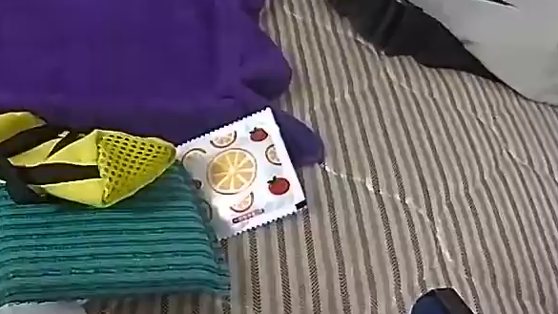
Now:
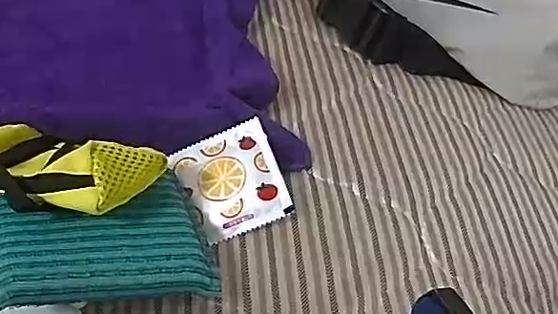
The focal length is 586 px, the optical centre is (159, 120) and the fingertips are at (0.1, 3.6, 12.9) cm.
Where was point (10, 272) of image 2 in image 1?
[10, 267]
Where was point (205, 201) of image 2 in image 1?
[214, 195]
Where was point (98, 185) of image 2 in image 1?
[104, 176]
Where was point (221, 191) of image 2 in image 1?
[231, 184]
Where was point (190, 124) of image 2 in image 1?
[199, 115]
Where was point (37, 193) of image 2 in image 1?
[40, 184]
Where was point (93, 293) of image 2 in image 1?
[97, 290]
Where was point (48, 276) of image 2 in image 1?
[50, 271]
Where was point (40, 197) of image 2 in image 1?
[43, 188]
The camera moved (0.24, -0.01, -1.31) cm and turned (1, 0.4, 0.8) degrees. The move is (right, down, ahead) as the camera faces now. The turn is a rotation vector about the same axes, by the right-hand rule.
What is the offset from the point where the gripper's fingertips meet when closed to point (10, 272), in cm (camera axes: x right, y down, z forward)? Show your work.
In image 1: (10, 267)
Lens distortion: small
With the camera's turn undone = (10, 267) rotated by (-1, -0.4, -0.8) degrees = (7, 280)
Shift in y = 280 - 272 = 8 px, too small to triangulate
Estimated depth ≈ 25.6 cm
Right of the camera ≈ -6.9 cm
Down from the camera ≈ 6.9 cm
Offset = (right, down, depth) - fingertips = (-6.9, 6.9, 25.6) - (0.1, 3.6, 12.9) = (-7.0, 3.3, 12.7) cm
Would the fingertips close on that exact spot? no
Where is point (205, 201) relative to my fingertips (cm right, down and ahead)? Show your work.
In image 1: (214, 195)
Lens distortion: small
With the camera's turn undone = (214, 195) rotated by (-1, -0.4, -0.8) degrees = (211, 205)
Shift in x = 211 - 205 = 6 px, too small to triangulate
Estimated depth ≈ 34.0 cm
Right of the camera = (x - centre x) * depth / focal length = (205 - 159) * 34.0 / 586 = 2.7 cm
Down from the camera = (y - centre y) * depth / focal length = (201 - 120) * 34.0 / 586 = 4.7 cm
Offset = (right, down, depth) - fingertips = (2.7, 4.7, 34.0) - (0.1, 3.6, 12.9) = (2.6, 1.1, 21.1) cm
Would the fingertips close on that exact spot? no
